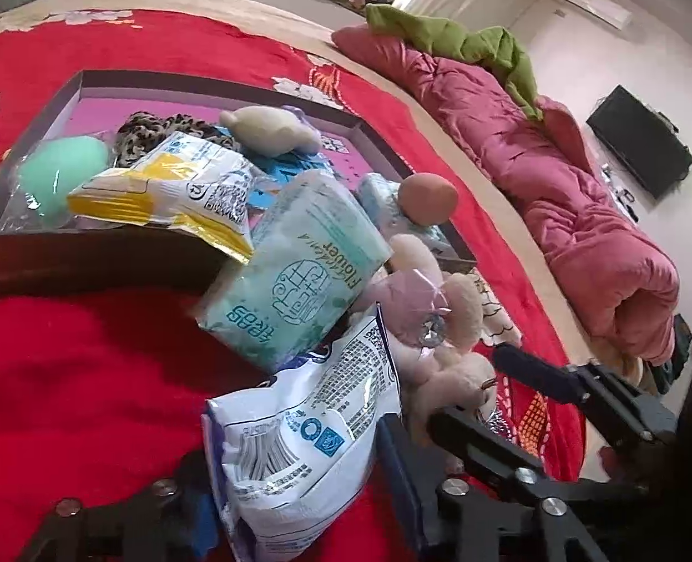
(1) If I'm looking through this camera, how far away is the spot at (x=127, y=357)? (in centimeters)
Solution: 11.2
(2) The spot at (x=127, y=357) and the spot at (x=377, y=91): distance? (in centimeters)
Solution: 65.4
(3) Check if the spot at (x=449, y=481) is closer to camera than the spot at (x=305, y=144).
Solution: yep
